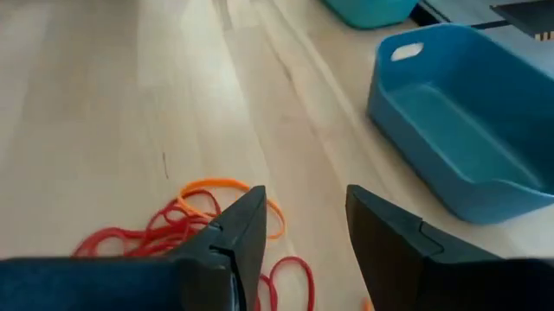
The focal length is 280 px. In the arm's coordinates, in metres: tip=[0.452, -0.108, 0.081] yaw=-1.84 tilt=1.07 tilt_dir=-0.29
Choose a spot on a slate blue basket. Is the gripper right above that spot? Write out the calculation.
Slate blue basket: at (459, 130)
Going straight down, the gripper lands at: (288, 271)
Gap right in the picture ≈ 0.152 m
Gap up in the picture ≈ 0.119 m
Picture right, in the arm's axes = (cos(yaw), sin(yaw)) = (cos(-1.84), sin(-1.84)) = (-0.266, -0.964)
Picture up, in the arm's axes = (-sin(yaw), cos(yaw)) = (0.964, -0.266)
Move = gap right × picture right + gap up × picture up = 0.152 × (-0.266, -0.964) + 0.119 × (0.964, -0.266) = (0.074, -0.178) m
Goal = tip + move = (0.452, -0.108) + (0.074, -0.178) = (0.526, -0.286) m
Distance to move = √(0.074² + (-0.178)²) = 0.193 m
Lined up (within 0.02 m)? 0.193 ≥ 0.02, so no
